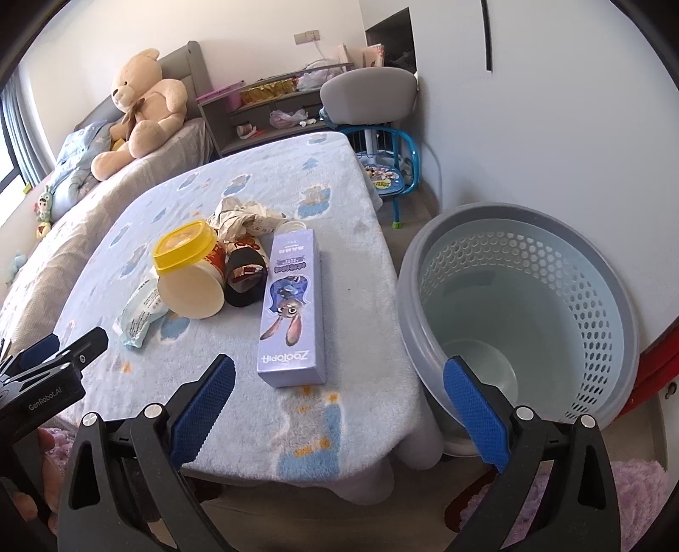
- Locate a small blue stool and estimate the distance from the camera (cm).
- <388, 178>, 89.0 cm
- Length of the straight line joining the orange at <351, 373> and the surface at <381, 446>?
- I can't spot any orange.
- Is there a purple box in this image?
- yes
